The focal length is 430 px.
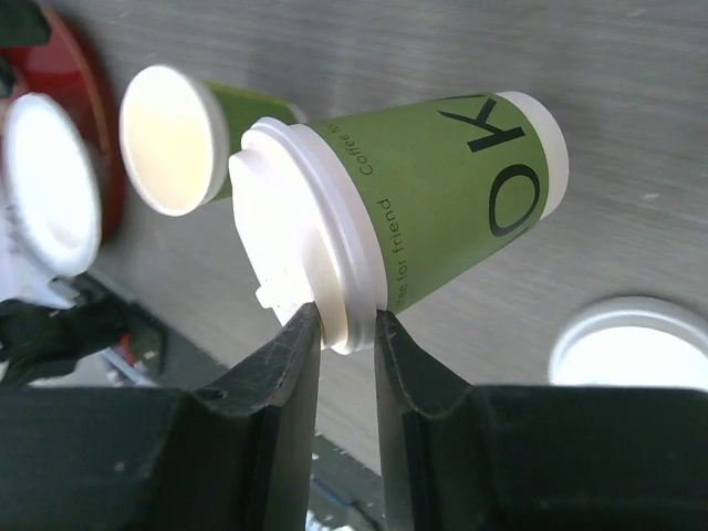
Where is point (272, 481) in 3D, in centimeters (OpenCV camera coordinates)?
(-1.2, 3.2, 6.3)

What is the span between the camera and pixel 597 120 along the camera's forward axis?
9.13 inches

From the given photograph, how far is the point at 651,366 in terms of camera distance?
8.72 inches

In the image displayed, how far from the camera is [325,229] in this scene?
4.77 inches

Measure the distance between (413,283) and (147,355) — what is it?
50.0 cm

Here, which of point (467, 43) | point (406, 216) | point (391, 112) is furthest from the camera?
point (467, 43)

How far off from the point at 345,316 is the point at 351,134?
0.189 ft

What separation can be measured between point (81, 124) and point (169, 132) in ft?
1.087

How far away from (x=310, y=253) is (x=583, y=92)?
19.4 cm

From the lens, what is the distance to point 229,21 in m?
0.352

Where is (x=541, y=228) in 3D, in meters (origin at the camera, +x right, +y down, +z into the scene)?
(0.112, -0.022, 0.261)

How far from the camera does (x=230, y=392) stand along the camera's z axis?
0.074 metres

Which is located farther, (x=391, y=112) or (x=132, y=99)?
(x=132, y=99)

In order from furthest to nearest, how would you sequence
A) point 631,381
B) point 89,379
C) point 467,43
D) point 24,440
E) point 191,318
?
point 89,379
point 191,318
point 467,43
point 631,381
point 24,440

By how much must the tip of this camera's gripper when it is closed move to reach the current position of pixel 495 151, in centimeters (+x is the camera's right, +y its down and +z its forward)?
(5.3, -5.9, 0.7)

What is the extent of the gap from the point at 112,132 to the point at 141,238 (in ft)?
0.390

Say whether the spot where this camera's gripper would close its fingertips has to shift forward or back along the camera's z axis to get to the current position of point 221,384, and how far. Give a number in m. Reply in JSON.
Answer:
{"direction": "back", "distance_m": 0.070}

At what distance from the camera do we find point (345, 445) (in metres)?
0.396

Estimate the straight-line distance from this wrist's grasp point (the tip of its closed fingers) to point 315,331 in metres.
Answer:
0.033

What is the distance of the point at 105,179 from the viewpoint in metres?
0.468

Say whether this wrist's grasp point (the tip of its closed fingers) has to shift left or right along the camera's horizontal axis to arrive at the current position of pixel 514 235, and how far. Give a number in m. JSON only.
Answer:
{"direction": "right", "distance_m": 0.069}

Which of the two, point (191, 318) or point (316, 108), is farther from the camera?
point (191, 318)

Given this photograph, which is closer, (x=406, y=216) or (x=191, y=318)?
(x=406, y=216)

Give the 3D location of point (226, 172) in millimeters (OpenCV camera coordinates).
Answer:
(-78, -56, 260)

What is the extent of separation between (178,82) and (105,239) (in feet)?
1.203

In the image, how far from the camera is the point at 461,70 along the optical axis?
0.264 metres

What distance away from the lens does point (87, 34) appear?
1.512 feet
